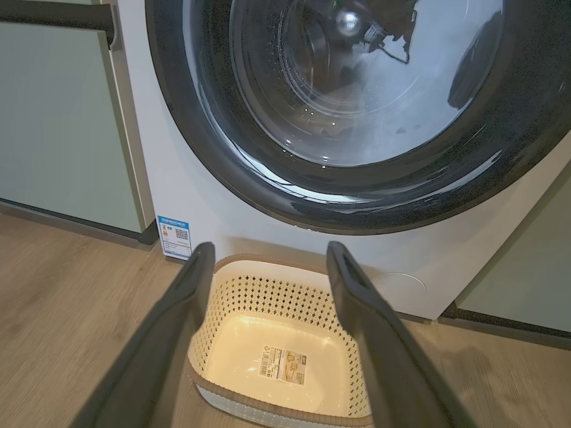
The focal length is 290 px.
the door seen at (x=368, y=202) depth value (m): 0.41
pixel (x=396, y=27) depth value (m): 0.32
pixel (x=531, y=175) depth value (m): 0.37
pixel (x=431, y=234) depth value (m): 0.46
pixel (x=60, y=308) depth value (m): 0.56
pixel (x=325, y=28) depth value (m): 0.34
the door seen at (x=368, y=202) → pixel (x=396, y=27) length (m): 0.21
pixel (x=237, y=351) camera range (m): 0.53
